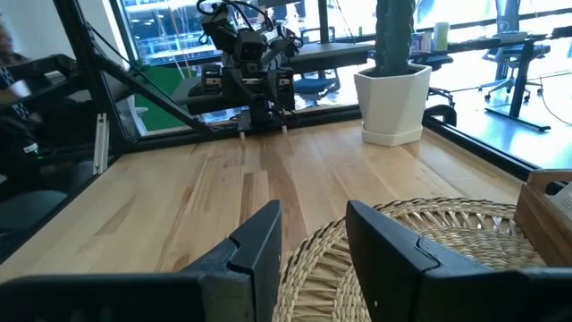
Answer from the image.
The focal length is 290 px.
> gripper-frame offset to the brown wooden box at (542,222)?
right 23.5 centimeters, down 9.8 centimeters, forward 14.7 centimeters
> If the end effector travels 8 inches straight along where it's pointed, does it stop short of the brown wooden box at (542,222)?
no
